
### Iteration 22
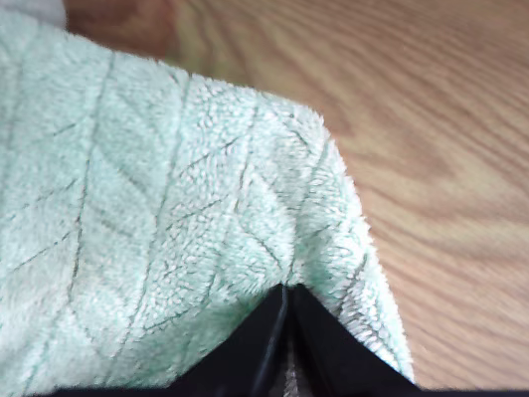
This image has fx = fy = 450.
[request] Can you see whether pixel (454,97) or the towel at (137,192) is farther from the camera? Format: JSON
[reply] {"estimate": "pixel (454,97)"}
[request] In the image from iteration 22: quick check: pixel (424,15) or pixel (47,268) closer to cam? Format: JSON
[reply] {"estimate": "pixel (47,268)"}
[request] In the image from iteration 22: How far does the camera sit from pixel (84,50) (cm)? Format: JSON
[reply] {"estimate_cm": 12.7}

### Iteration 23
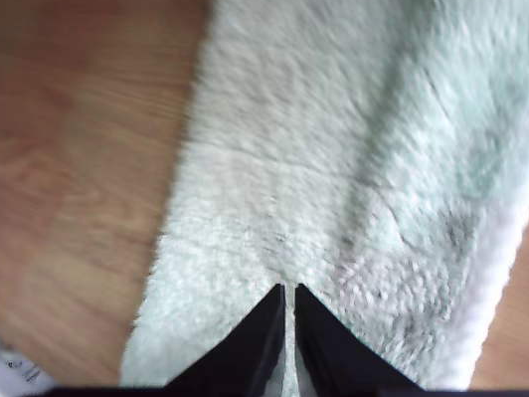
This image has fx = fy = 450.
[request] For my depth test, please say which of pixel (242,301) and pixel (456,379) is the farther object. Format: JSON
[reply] {"estimate": "pixel (242,301)"}
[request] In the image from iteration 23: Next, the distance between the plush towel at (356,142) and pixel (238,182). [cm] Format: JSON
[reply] {"estimate_cm": 5.5}
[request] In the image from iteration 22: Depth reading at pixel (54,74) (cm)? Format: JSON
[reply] {"estimate_cm": 12.4}
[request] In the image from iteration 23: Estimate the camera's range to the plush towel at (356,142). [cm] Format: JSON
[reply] {"estimate_cm": 16.1}
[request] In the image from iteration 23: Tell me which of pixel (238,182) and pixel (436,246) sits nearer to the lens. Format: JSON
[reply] {"estimate": "pixel (436,246)"}
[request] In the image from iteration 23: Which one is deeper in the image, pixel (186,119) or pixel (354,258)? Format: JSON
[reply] {"estimate": "pixel (186,119)"}
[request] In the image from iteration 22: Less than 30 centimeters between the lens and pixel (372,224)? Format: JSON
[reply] {"estimate": true}
